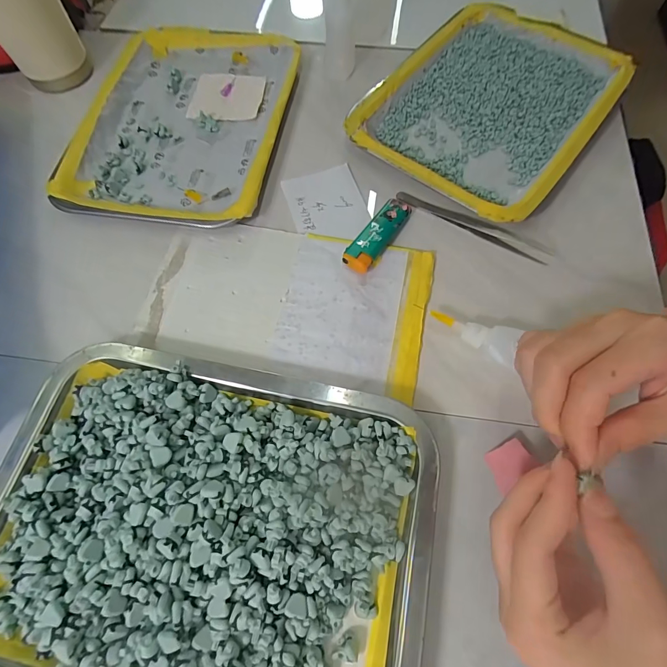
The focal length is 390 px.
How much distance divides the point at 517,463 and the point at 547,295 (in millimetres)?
134

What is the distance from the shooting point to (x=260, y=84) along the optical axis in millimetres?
411

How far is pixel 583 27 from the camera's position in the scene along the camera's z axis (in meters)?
0.527

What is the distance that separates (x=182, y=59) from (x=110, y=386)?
1.254 feet

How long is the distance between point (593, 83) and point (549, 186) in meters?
0.171

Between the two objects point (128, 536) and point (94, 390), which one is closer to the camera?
point (128, 536)

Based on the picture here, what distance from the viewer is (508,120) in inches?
14.73

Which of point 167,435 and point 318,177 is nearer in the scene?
point 167,435

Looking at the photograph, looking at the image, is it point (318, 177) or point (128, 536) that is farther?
point (318, 177)

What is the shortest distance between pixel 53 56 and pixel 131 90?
8.5cm

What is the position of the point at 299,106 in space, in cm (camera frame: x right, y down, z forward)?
(-3.5, -23.6, 40.4)

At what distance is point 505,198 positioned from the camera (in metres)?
0.337

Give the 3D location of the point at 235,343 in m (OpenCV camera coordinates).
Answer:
(-0.073, 0.007, 0.290)

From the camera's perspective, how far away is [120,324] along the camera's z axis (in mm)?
301

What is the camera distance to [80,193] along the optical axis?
1.144ft

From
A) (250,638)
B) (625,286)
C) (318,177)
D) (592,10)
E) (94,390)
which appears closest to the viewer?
(250,638)

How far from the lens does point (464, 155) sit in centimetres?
36.2

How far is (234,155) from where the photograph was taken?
369 mm

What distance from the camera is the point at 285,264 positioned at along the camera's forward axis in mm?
315

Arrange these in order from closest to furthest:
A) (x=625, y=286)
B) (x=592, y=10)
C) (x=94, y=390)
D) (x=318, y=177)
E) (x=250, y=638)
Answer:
(x=250, y=638)
(x=94, y=390)
(x=625, y=286)
(x=318, y=177)
(x=592, y=10)

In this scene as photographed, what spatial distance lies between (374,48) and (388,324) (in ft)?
1.149

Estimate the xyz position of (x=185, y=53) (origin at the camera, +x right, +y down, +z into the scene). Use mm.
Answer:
(-164, -310, 430)
